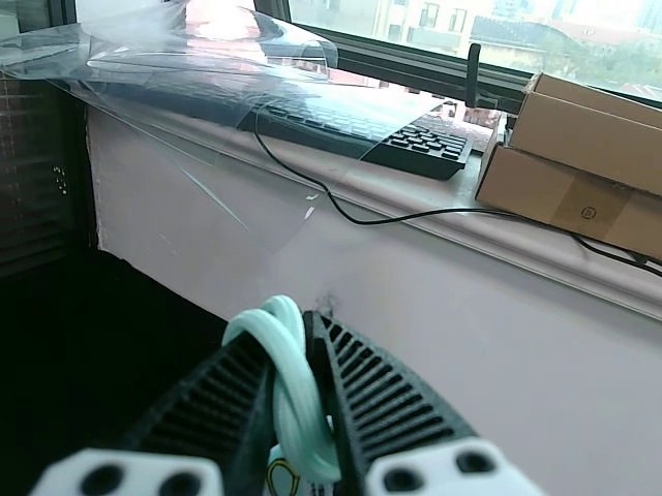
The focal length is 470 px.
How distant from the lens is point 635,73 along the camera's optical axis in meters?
0.676

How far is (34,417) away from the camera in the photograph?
0.483 m

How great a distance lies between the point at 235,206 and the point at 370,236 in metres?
0.159

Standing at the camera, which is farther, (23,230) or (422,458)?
(23,230)

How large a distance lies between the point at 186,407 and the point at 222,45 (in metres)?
0.560

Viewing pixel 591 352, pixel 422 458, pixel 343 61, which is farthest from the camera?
pixel 343 61

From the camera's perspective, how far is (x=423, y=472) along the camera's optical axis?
74 mm

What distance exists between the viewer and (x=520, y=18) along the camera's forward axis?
2.282 ft

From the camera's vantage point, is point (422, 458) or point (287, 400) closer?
point (422, 458)

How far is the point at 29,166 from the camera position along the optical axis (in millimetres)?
550

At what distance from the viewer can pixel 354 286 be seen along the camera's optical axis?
19.06 inches

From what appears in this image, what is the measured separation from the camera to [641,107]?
1.253ft

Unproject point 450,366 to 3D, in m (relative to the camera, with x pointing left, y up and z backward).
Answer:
(-0.122, -0.124, -0.470)

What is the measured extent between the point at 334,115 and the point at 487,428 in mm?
351

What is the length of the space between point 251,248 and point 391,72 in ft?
1.258

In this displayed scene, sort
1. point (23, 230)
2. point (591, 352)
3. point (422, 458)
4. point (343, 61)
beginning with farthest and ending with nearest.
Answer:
point (343, 61) > point (23, 230) > point (591, 352) > point (422, 458)

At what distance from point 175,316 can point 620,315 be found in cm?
49.1

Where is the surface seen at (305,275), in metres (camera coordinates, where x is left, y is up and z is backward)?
(0.025, -0.036, -0.507)

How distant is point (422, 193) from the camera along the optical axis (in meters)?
0.403

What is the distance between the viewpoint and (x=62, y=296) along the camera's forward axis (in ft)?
1.999

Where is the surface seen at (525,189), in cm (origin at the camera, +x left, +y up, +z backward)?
(-15.1, 4.1, -36.1)

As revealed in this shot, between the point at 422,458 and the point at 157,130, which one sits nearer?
the point at 422,458

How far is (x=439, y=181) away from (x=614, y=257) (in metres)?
0.151
